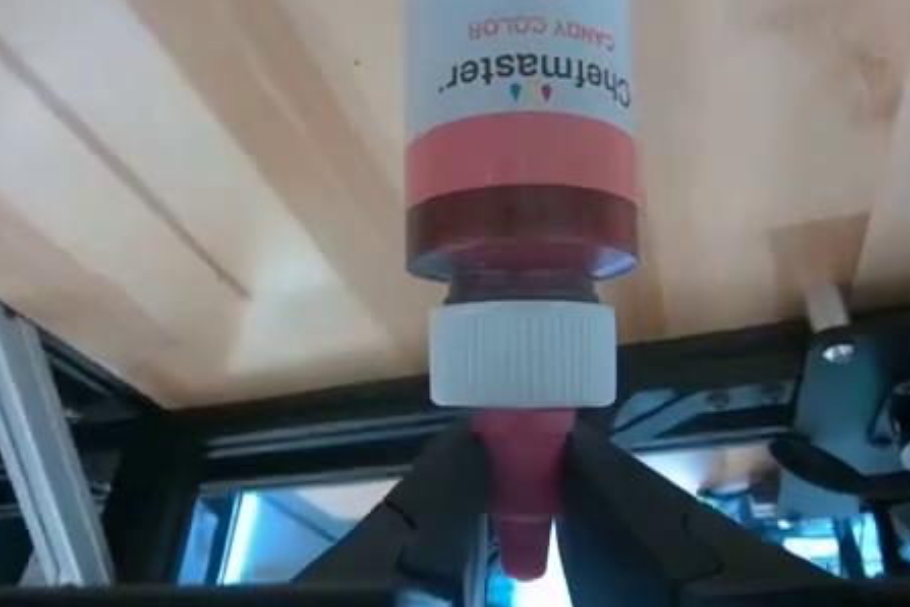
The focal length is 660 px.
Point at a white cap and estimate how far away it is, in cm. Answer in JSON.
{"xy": [522, 357], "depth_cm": 8.9}
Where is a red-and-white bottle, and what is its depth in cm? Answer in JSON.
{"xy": [526, 82], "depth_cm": 8.8}
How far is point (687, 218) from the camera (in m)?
0.21
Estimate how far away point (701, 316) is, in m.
0.25
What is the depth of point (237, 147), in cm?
19.3
